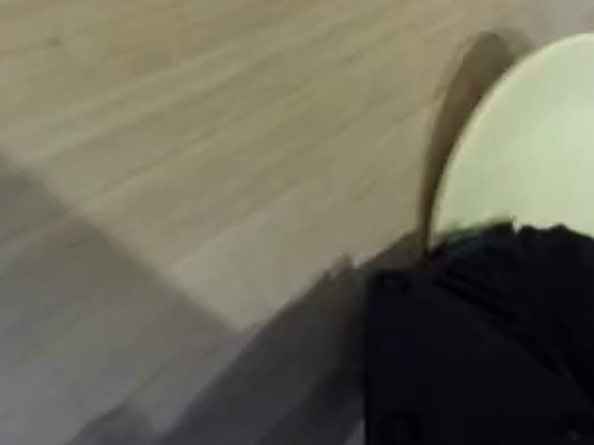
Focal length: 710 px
Question: How far back from the lens is the surface at (275, 67)? A rough figure will do. Spell it out.
Answer: Fourteen centimetres.

Question: how far away is the surface at (222, 181) from the camera in this shot
A rough figure will do. Spell it out.
Answer: Thirteen centimetres.

Question: the depth at the surface at (134, 179)? A rough figure will do. Spell it out.
Answer: Eleven centimetres.

Question: I'd like the distance from the camera to the surface at (202, 332). A rough figure will do. Spell it out.
Answer: Thirteen centimetres.

Question: The surface at (363, 83) further away than the surface at (442, 398)?
Answer: Yes.

Question: What distance is the surface at (463, 61) from the camera at? A rough figure will do. Spell it out.
Answer: Nineteen centimetres.

